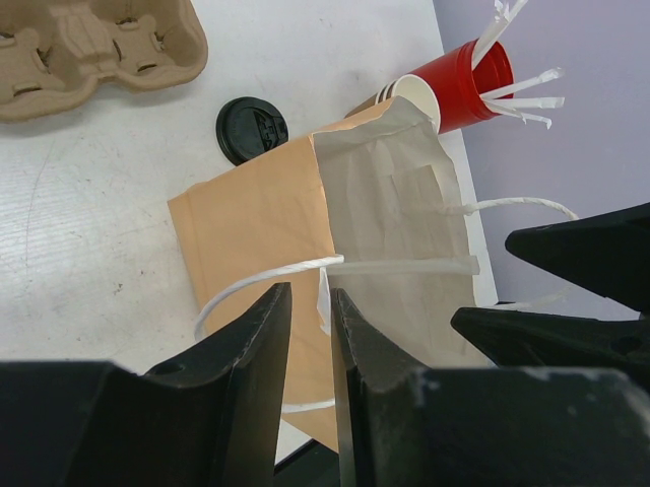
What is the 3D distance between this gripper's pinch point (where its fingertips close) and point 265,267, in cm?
12.5

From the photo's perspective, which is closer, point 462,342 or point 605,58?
point 462,342

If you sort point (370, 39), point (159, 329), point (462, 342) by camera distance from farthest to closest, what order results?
point (370, 39), point (159, 329), point (462, 342)

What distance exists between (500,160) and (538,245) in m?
0.584

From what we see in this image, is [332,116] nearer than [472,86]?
No

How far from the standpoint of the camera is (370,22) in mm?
610

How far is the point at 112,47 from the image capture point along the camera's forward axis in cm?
34.6

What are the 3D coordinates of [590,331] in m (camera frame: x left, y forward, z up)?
(-0.102, 0.150, -0.032)

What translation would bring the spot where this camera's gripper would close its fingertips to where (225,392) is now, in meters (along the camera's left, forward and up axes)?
(0.010, -0.089, -0.005)

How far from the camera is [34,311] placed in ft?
1.141

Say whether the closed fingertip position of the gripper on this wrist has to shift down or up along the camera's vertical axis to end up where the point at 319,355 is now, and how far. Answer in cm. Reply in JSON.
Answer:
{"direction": "down", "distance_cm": 4.9}

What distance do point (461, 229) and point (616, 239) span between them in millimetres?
97

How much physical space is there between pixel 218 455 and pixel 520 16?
798mm

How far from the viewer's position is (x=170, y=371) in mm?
71

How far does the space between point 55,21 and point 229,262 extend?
0.803ft

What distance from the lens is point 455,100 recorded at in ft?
1.731

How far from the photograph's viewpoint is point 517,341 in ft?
0.575

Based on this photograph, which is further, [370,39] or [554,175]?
[554,175]

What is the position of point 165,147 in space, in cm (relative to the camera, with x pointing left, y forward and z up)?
(16.7, 42.1, 10.6)

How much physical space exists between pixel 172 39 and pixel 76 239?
220 mm

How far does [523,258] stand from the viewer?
23.9 centimetres

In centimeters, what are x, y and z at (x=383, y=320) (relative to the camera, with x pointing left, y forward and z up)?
(-5.6, 36.9, -6.6)

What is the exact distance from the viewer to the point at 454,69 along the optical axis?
516mm

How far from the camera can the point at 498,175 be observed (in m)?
0.757

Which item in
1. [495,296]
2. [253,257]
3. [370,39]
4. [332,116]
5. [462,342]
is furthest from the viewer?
[495,296]

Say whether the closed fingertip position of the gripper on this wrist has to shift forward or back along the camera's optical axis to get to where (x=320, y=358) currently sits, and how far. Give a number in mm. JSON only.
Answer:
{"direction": "forward", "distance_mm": 95}

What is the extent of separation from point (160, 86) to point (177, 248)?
0.525 feet
